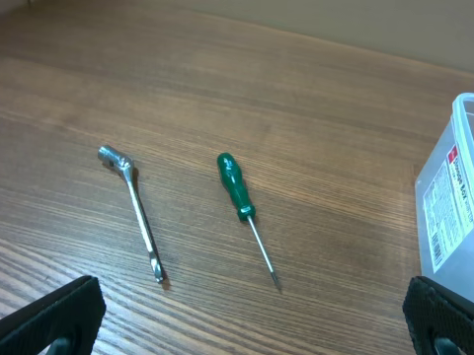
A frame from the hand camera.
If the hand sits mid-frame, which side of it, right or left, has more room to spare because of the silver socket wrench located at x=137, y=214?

Right.

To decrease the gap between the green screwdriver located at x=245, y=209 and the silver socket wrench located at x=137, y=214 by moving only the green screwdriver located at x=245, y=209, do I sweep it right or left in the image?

Left.

